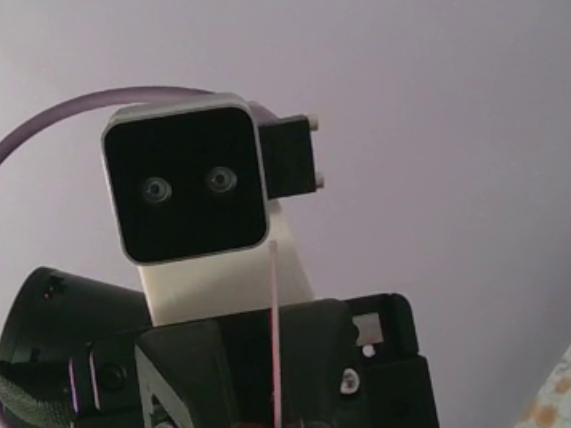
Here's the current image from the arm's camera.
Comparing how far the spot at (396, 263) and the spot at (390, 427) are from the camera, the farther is the spot at (396, 263).
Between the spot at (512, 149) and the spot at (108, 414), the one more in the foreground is the spot at (108, 414).
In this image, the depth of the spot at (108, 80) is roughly 696 millimetres.
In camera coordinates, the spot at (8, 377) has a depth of 259 millimetres.
